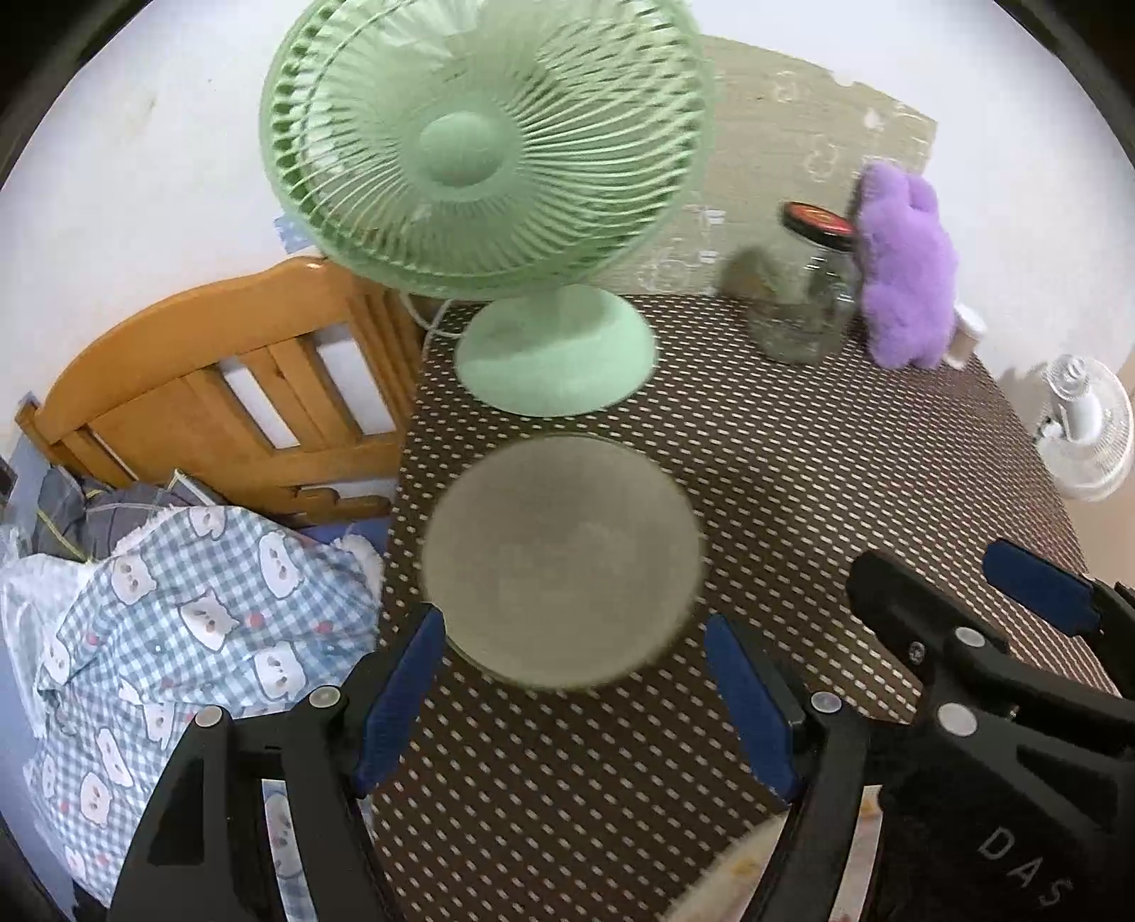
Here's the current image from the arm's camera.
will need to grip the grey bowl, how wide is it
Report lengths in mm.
118 mm wide.
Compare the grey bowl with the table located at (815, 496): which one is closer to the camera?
That's the grey bowl.
